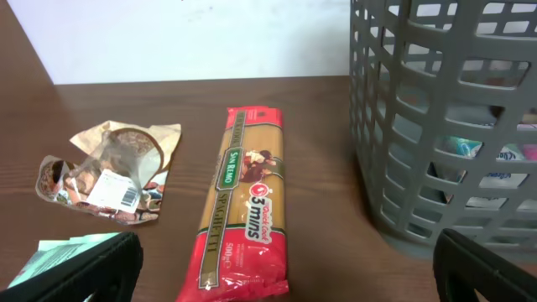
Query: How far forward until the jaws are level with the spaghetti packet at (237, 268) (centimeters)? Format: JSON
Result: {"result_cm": 8.9}
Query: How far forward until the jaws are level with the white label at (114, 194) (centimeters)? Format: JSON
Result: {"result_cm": 18.3}
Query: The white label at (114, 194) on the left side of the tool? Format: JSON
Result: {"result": true}
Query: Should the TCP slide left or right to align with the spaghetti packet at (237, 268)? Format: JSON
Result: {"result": "left"}
